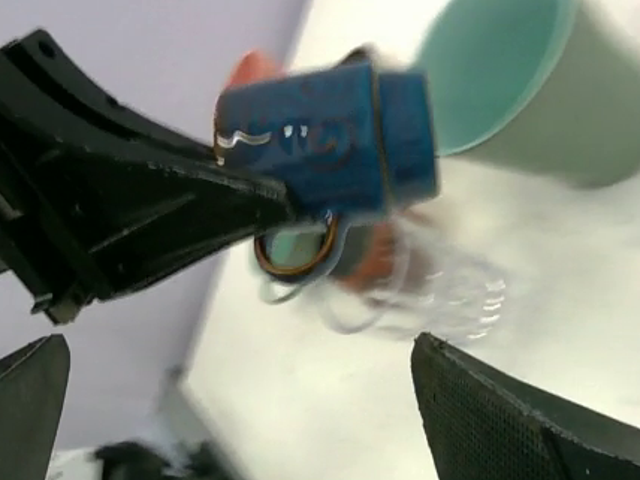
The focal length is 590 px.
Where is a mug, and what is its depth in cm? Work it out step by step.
Pixel: (537, 90)
Edges: (459, 154), (610, 28)
Size in pixels = √((610 − 459)² + (154 − 28)²) = 197 px
Real size ≈ 8.9 cm
Depth = focal length × real size / size in pixels = 590 × 8.9 / 197 = 26.7 cm
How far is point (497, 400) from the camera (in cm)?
9.9
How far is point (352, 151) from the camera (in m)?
0.207
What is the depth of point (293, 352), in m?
0.584
